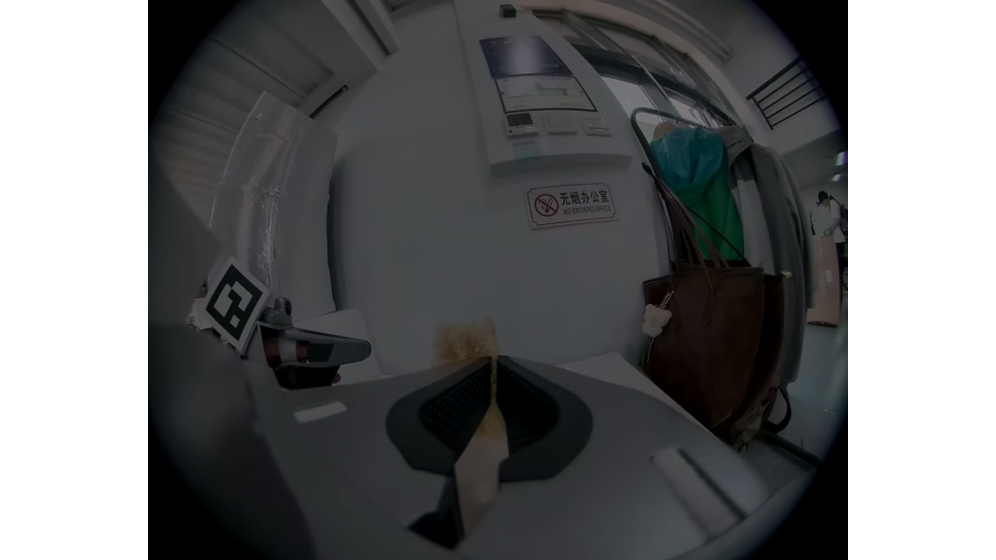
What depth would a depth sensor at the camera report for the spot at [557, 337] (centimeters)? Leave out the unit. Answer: 40.7
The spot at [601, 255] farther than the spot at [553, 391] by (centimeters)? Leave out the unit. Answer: 33.1
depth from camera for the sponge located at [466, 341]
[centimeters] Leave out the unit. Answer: 12.2
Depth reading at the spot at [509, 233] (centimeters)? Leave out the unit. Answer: 41.6
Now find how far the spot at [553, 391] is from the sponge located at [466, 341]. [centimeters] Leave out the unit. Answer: 7.6
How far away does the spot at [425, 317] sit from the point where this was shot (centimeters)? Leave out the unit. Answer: 43.3
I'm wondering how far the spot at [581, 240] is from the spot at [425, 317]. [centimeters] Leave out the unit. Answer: 47.3
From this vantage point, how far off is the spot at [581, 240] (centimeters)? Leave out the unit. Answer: 40.0
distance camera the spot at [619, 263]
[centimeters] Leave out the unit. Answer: 38.9
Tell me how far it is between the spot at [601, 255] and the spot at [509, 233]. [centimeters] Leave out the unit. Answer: 25.2
